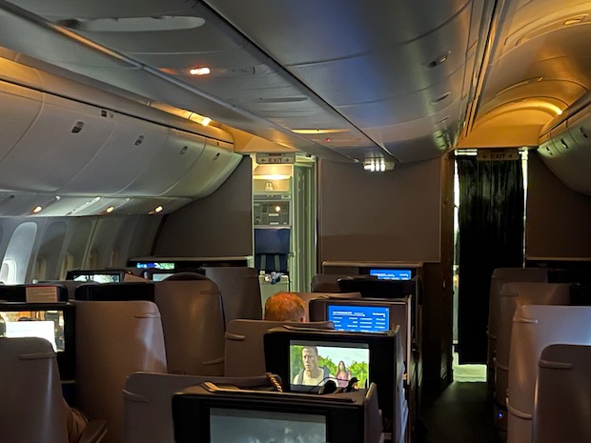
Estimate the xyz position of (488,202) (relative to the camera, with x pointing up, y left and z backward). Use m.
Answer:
(0.30, -3.51, -14.87)

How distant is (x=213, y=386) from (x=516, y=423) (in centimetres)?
372

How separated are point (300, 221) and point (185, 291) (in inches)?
218

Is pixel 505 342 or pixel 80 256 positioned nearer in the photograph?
pixel 505 342

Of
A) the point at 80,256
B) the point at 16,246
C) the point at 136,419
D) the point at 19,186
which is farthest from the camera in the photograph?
the point at 80,256

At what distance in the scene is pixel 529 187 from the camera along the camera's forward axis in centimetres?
1500

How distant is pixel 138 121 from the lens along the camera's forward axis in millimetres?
8932

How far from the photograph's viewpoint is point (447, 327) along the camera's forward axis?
40.9 feet

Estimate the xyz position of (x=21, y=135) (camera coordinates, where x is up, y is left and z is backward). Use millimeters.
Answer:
(731, 2407, -7161)

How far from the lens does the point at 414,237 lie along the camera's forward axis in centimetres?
1292

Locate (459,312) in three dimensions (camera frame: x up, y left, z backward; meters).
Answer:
(-1.69, -2.99, -14.60)

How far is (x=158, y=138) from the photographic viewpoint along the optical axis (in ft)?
32.7

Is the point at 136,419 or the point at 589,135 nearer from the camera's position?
the point at 136,419

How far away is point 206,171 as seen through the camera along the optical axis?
44.8 feet

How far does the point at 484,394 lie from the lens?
11.3 m

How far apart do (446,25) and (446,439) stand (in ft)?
18.9

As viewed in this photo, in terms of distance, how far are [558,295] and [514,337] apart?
202 centimetres

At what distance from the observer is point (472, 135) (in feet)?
53.6

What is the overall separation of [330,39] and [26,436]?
284 centimetres

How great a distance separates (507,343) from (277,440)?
19.5 ft

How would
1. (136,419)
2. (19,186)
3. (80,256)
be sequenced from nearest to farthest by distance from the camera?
(136,419)
(19,186)
(80,256)

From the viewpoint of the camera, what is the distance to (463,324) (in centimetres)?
1461

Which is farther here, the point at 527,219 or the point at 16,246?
the point at 527,219
